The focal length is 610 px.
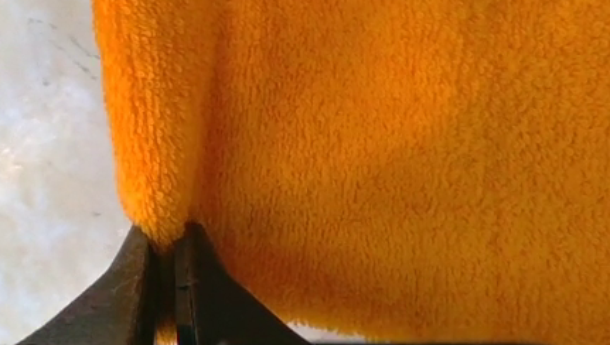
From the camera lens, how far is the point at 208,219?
140 mm

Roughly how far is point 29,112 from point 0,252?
6.1cm

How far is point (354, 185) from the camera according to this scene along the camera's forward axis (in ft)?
0.45

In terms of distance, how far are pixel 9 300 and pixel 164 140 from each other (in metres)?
0.15

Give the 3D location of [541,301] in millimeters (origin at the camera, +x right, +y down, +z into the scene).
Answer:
(47, 26, 137)

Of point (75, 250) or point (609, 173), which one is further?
point (75, 250)

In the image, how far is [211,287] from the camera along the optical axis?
9.9 centimetres

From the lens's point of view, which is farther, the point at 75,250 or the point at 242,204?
the point at 75,250

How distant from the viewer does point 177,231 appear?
0.13 meters

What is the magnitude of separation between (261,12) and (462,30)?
1.63 inches

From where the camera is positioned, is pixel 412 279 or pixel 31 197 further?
pixel 31 197

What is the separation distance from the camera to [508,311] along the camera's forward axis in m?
0.14

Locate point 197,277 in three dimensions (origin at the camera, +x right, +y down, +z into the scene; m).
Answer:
(-0.018, 0.018, 0.103)

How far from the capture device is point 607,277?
0.14 metres

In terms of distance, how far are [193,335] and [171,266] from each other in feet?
0.12

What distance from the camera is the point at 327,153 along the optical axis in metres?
0.14

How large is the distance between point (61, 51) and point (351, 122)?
11.1cm

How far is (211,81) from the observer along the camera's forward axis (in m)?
0.13

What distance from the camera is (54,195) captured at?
207 millimetres

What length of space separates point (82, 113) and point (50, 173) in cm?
2.8

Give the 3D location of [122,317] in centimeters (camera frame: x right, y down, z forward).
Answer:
(-2.6, 2.1, 8.4)
